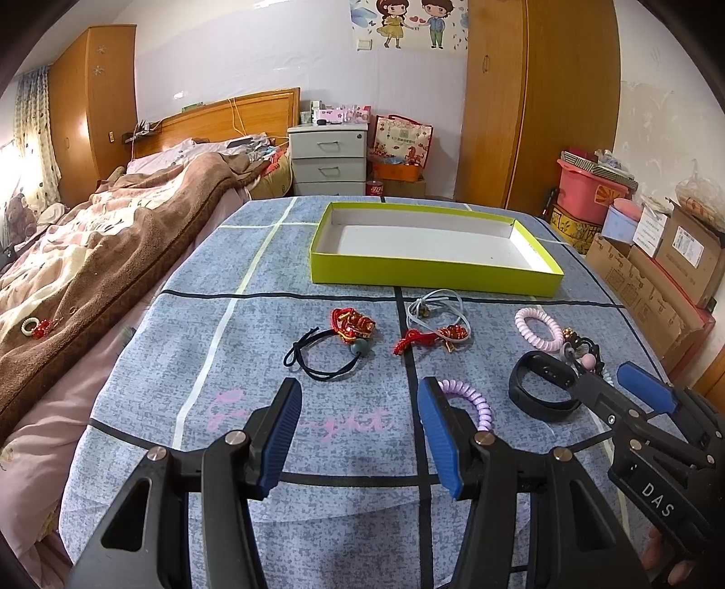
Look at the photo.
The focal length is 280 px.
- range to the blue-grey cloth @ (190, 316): 224 mm
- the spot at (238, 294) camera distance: 255 mm
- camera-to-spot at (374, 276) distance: 259 mm
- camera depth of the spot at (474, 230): 365 mm
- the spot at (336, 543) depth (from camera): 105 mm
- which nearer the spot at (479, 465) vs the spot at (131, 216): the spot at (479, 465)
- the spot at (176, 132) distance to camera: 1370 mm
